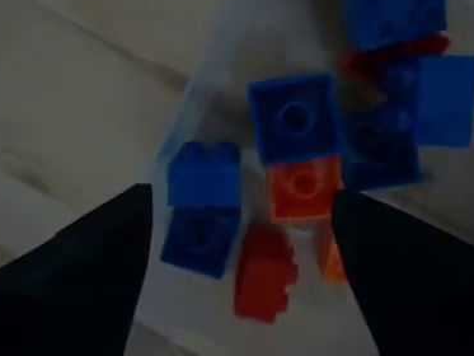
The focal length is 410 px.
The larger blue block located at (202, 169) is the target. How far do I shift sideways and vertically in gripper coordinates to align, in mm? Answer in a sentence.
The in-plane displacement from the gripper axis to the larger blue block located at (202, 169) amounts to 13 mm to the left and 23 mm down.
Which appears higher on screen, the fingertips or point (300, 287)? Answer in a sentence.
The fingertips are higher in the photo.
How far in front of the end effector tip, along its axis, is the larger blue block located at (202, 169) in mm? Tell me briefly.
Still 65 mm.
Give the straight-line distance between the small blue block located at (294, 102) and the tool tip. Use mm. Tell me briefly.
62 mm away.
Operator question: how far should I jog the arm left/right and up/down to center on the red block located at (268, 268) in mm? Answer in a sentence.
You'd go 16 mm to the right and 66 mm down.
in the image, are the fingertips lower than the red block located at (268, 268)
No.
